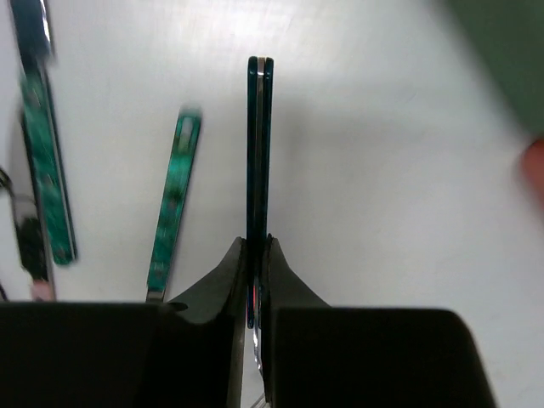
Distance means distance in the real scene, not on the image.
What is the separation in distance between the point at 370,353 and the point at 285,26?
0.603 feet

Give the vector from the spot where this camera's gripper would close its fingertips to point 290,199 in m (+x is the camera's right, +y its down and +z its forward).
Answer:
(0.018, -0.023, 0.062)

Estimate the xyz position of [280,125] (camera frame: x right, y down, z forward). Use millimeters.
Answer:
(5, -49, 195)

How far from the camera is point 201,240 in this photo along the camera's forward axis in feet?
0.717

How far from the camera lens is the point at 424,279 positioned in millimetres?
235

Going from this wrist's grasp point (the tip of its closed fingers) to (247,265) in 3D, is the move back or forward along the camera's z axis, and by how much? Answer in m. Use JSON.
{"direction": "back", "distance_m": 0.020}

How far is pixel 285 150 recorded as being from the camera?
200 mm

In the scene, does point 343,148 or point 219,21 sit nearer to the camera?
point 219,21

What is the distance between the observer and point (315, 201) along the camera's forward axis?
0.212 metres

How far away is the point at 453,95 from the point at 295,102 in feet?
0.304

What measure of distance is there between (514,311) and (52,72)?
0.345 metres

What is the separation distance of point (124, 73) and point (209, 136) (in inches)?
2.23

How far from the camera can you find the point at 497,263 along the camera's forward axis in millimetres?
232

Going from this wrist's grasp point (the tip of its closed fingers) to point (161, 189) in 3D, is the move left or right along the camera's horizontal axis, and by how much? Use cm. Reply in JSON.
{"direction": "left", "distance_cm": 6.2}

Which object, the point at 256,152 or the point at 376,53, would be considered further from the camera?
the point at 376,53

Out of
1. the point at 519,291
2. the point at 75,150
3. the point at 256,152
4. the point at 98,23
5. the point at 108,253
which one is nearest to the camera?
the point at 256,152

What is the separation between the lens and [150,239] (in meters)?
0.217

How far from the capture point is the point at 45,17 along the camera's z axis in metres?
0.171

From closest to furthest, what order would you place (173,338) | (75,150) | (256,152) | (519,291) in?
(173,338), (256,152), (75,150), (519,291)

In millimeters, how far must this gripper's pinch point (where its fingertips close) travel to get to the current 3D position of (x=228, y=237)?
73

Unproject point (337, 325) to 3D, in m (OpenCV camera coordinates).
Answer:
(0.006, 0.011, 0.033)

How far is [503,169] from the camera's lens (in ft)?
0.685

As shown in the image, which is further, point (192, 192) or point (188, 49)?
point (192, 192)

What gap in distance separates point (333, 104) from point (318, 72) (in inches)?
0.77

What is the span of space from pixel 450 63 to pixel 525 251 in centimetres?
14.2

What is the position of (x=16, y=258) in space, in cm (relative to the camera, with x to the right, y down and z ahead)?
(-17.0, 3.3, 21.9)

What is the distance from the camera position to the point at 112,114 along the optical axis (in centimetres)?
18.9
